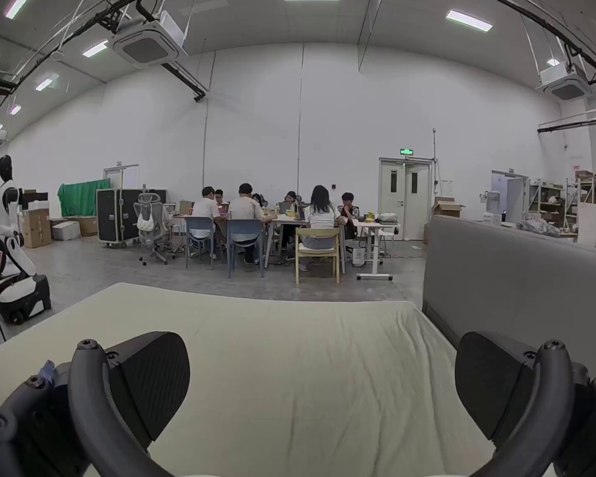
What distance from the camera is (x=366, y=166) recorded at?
18.858ft

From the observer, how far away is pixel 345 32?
15.248ft

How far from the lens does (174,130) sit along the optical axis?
19.536 feet

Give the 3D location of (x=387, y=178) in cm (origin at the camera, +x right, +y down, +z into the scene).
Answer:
(233.6, -155.9, 584.3)

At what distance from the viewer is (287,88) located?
5533 millimetres

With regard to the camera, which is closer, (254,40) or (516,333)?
(516,333)

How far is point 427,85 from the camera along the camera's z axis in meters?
5.151

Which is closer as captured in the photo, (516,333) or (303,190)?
(516,333)

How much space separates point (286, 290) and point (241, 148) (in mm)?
4465

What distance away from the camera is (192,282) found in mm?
2974

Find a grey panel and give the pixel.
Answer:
(550, 284)

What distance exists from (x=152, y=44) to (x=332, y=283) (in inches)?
168.64

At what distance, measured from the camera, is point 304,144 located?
227.09 inches

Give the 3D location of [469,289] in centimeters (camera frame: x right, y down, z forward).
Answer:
(64.3, 20.6, 73.9)

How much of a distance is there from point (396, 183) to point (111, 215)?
22.908ft

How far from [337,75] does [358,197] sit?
134.76 inches

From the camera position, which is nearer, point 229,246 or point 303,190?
point 229,246

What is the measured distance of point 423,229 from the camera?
19.822 ft
